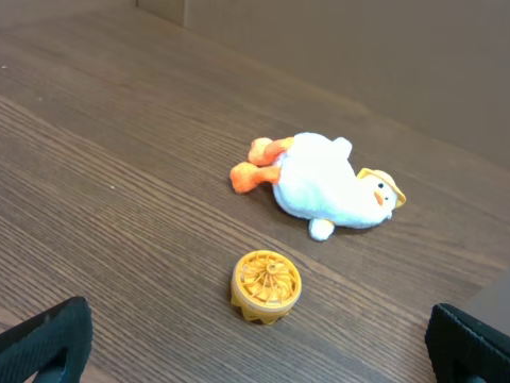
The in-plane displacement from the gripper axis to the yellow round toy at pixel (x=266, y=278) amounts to 0.004 m to the right and 0.093 m down.
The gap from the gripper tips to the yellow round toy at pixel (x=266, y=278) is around 0.157 m.
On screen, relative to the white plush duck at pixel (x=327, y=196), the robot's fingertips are lower.
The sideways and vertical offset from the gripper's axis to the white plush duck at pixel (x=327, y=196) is 0.059 m to the right and 0.066 m down.
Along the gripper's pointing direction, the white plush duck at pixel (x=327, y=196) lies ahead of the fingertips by 0.205 m.
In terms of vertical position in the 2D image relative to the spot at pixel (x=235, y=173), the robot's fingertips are further down.
